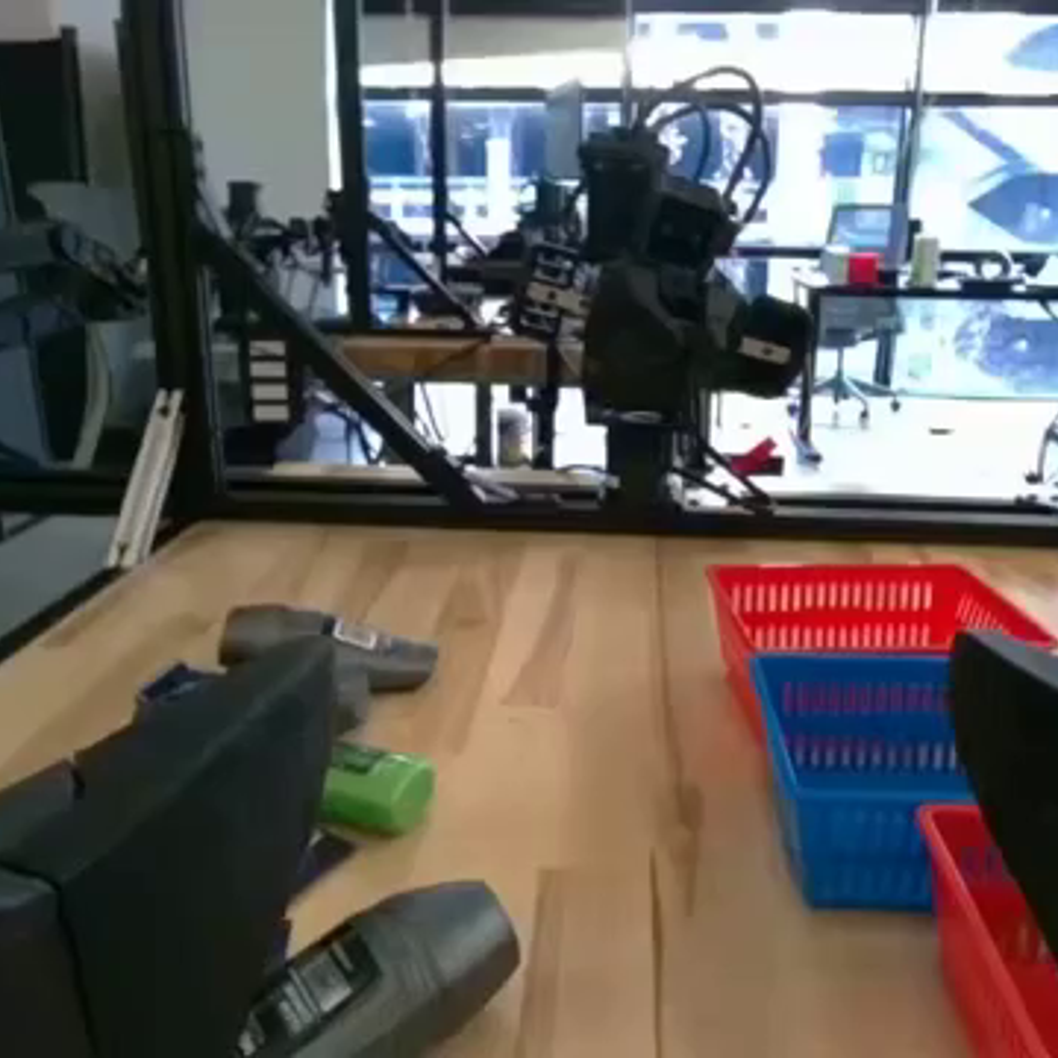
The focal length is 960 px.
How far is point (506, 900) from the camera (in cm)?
36.3
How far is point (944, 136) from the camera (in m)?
3.32
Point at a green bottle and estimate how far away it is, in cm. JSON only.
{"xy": [380, 783], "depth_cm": 39.8}
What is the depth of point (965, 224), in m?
3.41
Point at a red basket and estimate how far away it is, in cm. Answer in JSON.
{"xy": [1021, 1012], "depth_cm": 24.1}
